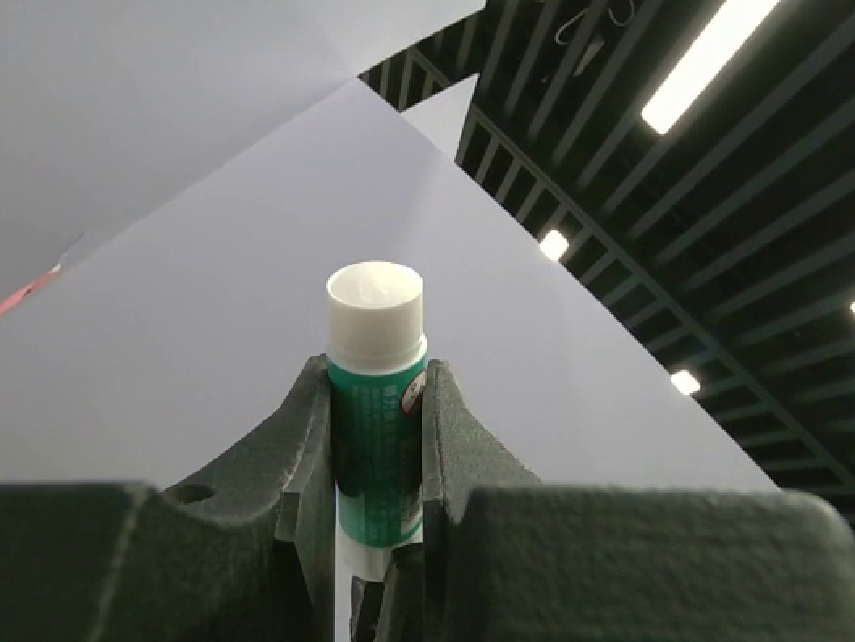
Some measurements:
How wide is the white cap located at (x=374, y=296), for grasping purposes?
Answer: approximately 1.7 centimetres
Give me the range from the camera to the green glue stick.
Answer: approximately 11.6 centimetres
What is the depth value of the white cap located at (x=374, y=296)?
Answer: approximately 11.5 centimetres
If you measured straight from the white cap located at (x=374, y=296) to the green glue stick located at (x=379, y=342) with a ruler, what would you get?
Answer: approximately 0.8 centimetres
